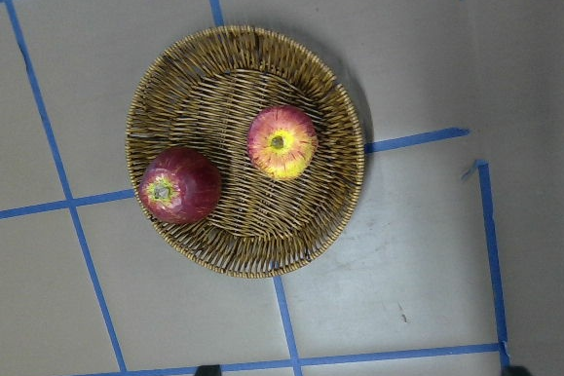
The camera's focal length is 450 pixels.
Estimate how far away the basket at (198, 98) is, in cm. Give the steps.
Physical size: about 24.7 cm
Edge pixels: (244, 26), (244, 277)
Apparent size = 277 - 26 = 251 px
Distance = focal length * physical size / apparent size = 450 * 24.7 / 251 = 44.3 cm
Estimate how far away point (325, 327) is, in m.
0.524
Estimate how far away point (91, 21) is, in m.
0.486
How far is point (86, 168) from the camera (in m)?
0.529
